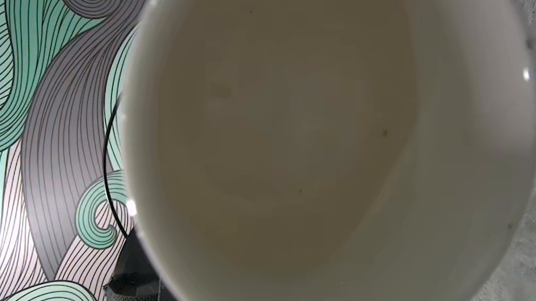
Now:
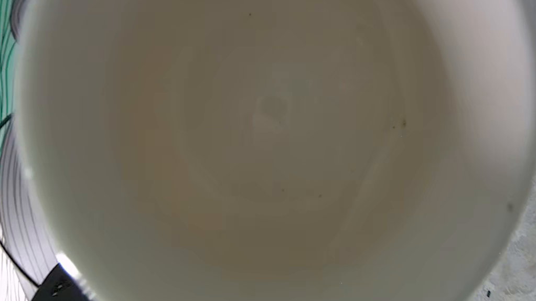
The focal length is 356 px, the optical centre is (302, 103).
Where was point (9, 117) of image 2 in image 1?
[44, 69]
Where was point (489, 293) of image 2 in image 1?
out of view
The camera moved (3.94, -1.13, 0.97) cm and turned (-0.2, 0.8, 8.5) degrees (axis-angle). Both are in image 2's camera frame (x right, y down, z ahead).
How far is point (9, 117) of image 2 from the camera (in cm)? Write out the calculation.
Same point in image 1: (44, 69)
Lens distortion: small
Without the rotation = (44, 69) rotated by (0.2, -0.8, -8.5) degrees = (34, 107)
Parallax in x = 34 − 9 = 25 px
Pixels from centre = 34 − 302 = -268 px
Depth = (focal length × move right − pixels from centre × move ahead) / parallax = (356 × 3.94 − (-268) × 0.97) / 25 = (1402.64 − (-259.96)) / 25 = 1662.6 / 25 = 66.5 cm
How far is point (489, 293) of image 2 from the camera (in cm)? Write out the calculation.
Same point in image 1: out of view, so can't triangulate
Depth by eye ≈ 40.8 cm
